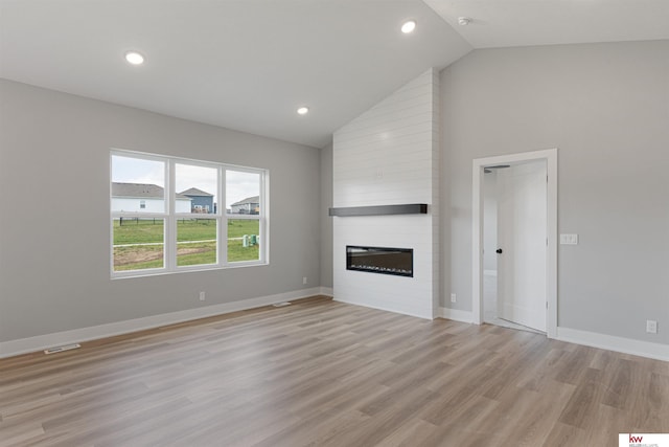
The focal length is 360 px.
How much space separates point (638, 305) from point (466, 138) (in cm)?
264

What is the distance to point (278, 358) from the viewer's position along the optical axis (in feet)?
11.6

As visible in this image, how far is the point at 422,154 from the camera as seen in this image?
200 inches

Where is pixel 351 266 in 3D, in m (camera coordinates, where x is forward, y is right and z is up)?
(6.08, 0.29, -0.72)

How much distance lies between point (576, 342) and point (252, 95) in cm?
481

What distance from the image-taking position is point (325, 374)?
10.4ft

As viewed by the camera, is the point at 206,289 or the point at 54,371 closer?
the point at 54,371

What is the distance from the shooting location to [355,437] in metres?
2.24

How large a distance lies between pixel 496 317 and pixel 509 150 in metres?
2.28

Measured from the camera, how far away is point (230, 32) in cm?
358

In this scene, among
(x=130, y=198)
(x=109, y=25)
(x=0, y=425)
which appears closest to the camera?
(x=0, y=425)

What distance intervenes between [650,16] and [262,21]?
3.44m

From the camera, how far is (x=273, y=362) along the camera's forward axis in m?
3.43

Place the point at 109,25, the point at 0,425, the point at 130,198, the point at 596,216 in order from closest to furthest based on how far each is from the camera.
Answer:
1. the point at 0,425
2. the point at 109,25
3. the point at 596,216
4. the point at 130,198

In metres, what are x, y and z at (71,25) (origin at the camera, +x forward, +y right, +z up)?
(3.14, -2.27, 1.71)

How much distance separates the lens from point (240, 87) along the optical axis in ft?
14.8

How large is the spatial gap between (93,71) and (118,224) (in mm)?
1763

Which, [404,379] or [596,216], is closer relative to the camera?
[404,379]

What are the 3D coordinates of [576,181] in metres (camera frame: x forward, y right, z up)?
(3.98, 2.65, 0.46)

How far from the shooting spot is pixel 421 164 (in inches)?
201

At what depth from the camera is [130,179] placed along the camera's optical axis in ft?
15.2

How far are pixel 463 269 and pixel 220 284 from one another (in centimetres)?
349
